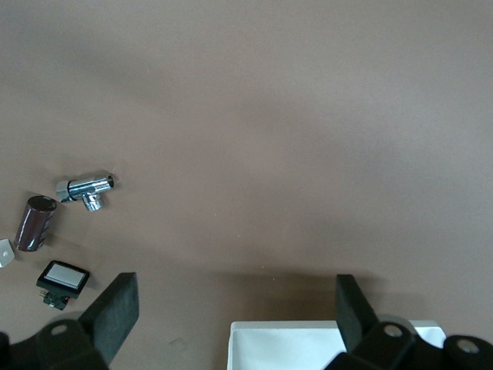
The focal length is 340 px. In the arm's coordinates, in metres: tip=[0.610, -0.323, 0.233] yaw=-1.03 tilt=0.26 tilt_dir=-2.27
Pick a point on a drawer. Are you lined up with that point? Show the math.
Drawer: pixel (323, 343)
Going straight down, the gripper lands at: (230, 152)
Error right in the image: about 0.098 m
Error up in the image: about -0.213 m
Image right, in the arm's axes = (cos(yaw), sin(yaw)) = (cos(-1.03), sin(-1.03)) = (0.515, -0.857)
Image up, in the arm's axes = (-sin(yaw), cos(yaw)) = (0.857, 0.515)
Move = error right * image right + error up * image up = 0.098 * (0.515, -0.857) + (-0.213) * (0.857, 0.515) = (-0.132, -0.194) m
New position = tip + move = (0.610, -0.323) + (-0.132, -0.194) = (0.478, -0.517) m
Length of the move = sqrt((-0.132)^2 + (-0.194)^2) = 0.235 m
Lined up (within 0.02 m)? 0.235 >= 0.02, so no
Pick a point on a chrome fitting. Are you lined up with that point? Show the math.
Chrome fitting: pixel (85, 189)
Going straight down, the gripper lands at: (230, 152)
Error right in the image: about -0.163 m
Error up in the image: about -0.030 m
Image right, in the arm's axes = (cos(yaw), sin(yaw)) = (cos(-1.03), sin(-1.03)) = (0.515, -0.857)
Image up, in the arm's axes = (-sin(yaw), cos(yaw)) = (0.857, 0.515)
Move = error right * image right + error up * image up = -0.163 * (0.515, -0.857) + (-0.030) * (0.857, 0.515) = (-0.110, 0.124) m
New position = tip + move = (0.610, -0.323) + (-0.110, 0.124) = (0.500, -0.199) m
Length of the move = sqrt((-0.110)^2 + 0.124^2) = 0.166 m
Lined up (within 0.02 m)? 0.166 >= 0.02, so no
